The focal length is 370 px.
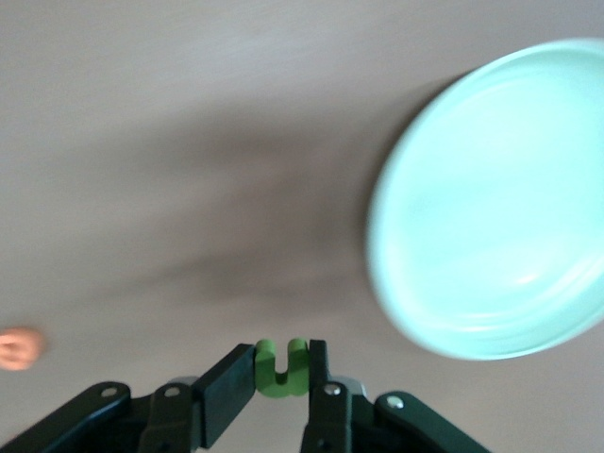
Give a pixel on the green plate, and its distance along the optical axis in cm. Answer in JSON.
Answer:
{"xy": [491, 203], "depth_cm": 23.5}

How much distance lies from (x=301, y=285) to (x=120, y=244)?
4.54 inches

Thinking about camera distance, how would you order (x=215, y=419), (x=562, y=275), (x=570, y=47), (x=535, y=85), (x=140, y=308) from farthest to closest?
(x=562, y=275), (x=140, y=308), (x=535, y=85), (x=570, y=47), (x=215, y=419)

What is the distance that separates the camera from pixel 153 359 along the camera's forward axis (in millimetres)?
249

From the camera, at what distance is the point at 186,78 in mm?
194

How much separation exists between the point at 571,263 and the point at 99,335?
0.33 metres

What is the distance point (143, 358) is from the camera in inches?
9.75

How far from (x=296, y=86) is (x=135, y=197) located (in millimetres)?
112

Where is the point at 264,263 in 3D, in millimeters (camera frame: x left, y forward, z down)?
(25, 235, 23)

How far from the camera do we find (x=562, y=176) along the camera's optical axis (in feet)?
0.77

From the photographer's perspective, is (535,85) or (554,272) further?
(554,272)

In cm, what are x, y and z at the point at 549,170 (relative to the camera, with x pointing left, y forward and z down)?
(-15.7, 23.2, -3.7)

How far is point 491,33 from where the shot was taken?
0.20m

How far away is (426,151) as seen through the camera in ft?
0.70

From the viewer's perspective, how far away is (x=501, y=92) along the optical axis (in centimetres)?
20.8

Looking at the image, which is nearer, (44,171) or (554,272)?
(44,171)

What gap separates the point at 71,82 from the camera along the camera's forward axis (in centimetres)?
18.7

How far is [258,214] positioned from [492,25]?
171mm
